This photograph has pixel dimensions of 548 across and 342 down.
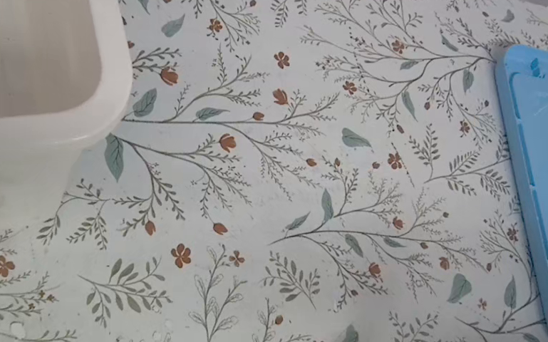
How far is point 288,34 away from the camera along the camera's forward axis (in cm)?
49.4

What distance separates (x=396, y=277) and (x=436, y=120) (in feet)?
0.59

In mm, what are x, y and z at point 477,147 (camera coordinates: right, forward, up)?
(210, 544, 20)

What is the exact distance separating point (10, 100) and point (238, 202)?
19.2 centimetres

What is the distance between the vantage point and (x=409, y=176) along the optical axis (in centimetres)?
48.7

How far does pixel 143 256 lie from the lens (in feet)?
1.14

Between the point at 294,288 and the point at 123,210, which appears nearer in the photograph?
the point at 123,210

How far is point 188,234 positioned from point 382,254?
0.18 meters

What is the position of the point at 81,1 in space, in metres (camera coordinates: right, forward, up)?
(-0.090, 0.220, 0.073)

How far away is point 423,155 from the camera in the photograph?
506 mm

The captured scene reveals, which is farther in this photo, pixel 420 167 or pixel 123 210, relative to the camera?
pixel 420 167

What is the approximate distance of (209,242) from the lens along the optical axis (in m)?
0.37

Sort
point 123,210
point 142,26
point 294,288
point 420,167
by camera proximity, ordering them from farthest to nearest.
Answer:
1. point 420,167
2. point 142,26
3. point 294,288
4. point 123,210

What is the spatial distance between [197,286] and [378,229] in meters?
0.18

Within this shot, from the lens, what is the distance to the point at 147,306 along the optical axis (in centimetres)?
33.4

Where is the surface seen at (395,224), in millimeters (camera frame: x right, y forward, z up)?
(108, 458, -48)

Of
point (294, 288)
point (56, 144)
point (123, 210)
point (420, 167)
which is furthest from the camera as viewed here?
point (420, 167)

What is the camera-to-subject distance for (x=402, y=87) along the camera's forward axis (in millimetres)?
532

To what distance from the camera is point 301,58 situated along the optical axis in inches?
19.28

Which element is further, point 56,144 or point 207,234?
point 207,234

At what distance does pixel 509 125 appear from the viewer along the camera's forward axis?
0.57 meters

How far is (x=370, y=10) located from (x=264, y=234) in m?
0.29

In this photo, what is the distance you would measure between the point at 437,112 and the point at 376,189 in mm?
128
